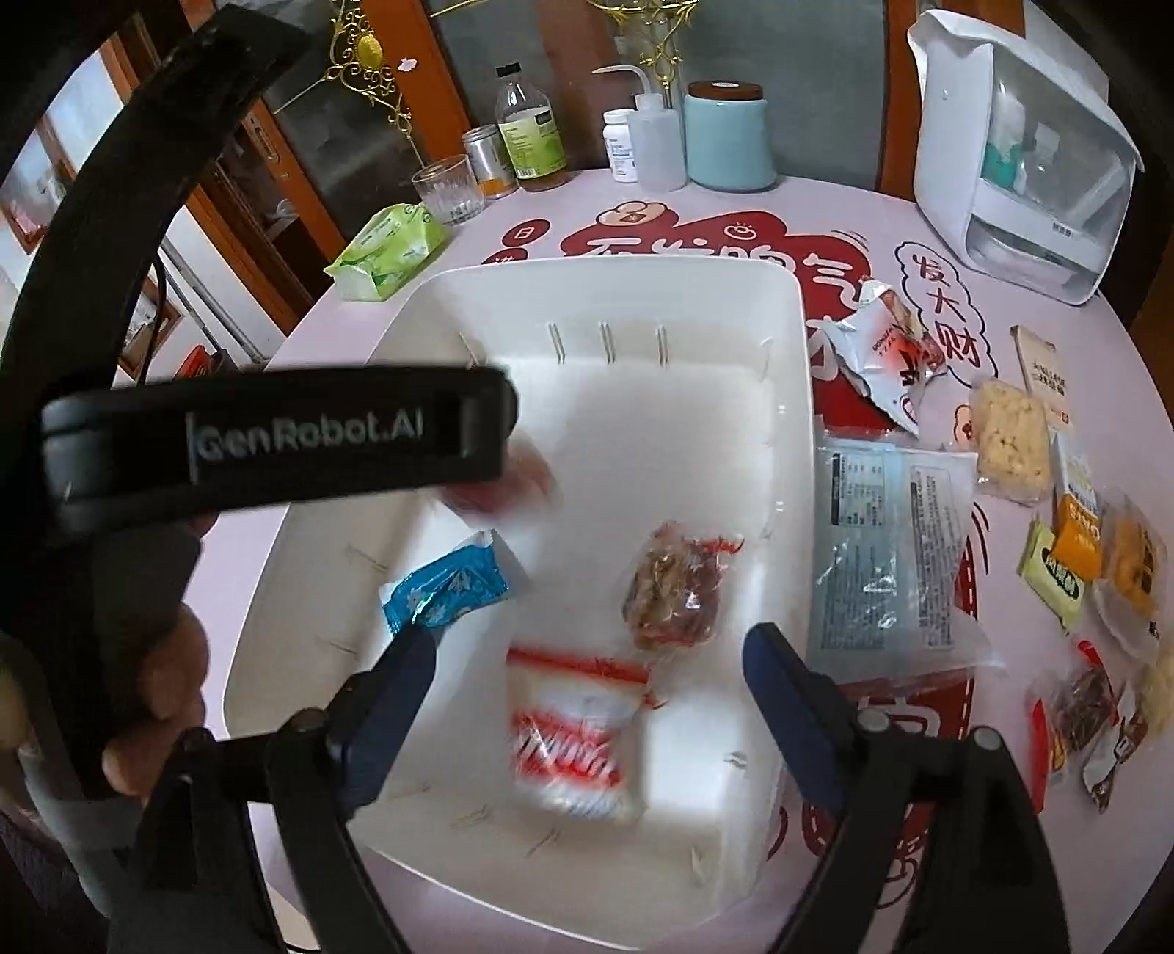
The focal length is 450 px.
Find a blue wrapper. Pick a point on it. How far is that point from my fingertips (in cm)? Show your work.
Where the fingertips would meet: pixel (593, 628), depth ~ 12.9 cm
Blue wrapper: pixel (445, 588), depth ~ 23.1 cm
Ahead = object depth - fingertip depth = 23.1 - 12.9 = 10.2 cm
Right of the fingertips ~ -7.9 cm
Down from the fingertips ~ 0.9 cm
Distance = sqrt(ahead**2 + right**2 + down**2) = sqrt(10.2**2 + (-7.9)**2 + 0.9**2) = 12.9 cm
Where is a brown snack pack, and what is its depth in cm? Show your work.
Position in the image: (676, 584)
Opposite edges: (633, 575), (719, 604)
Size in pixels = sqrt((719 - 633)**2 + (604 - 575)**2) = 91 px
True size ~ 4.3 cm
Distance = focal length * true size / size in pixels = 450 * 4.3 / 91 = 21.3 cm
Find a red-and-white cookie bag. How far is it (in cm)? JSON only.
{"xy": [577, 734], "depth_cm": 18.6}
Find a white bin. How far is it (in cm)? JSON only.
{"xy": [797, 346], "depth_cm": 18.9}
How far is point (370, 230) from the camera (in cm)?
42.3
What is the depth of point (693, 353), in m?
0.282
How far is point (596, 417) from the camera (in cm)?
28.8
